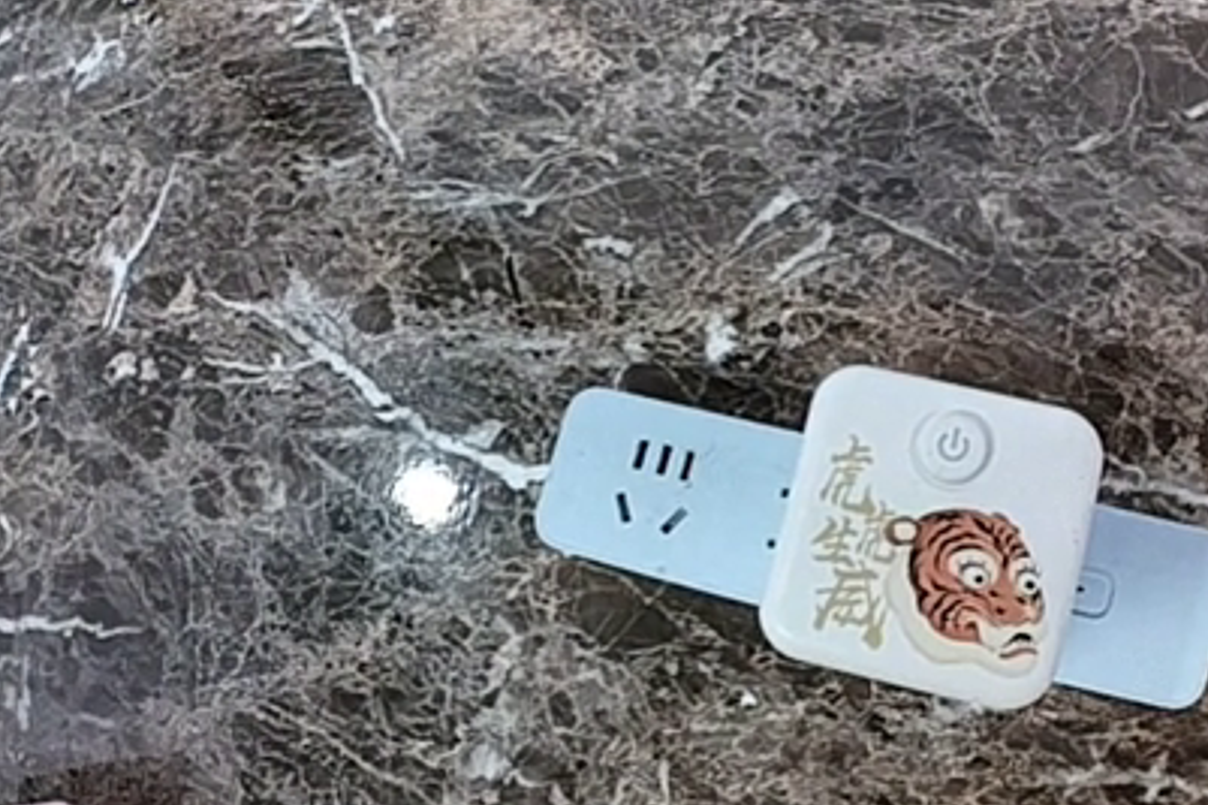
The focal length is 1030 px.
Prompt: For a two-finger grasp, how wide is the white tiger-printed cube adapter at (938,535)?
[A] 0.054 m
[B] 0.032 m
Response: [A]

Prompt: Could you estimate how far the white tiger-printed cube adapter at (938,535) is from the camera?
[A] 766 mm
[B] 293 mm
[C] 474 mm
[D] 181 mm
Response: [D]

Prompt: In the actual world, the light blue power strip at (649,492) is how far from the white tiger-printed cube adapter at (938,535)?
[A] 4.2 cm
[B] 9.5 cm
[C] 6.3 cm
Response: [B]

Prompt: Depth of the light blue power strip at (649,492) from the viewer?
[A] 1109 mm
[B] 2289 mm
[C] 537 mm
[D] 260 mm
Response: [D]

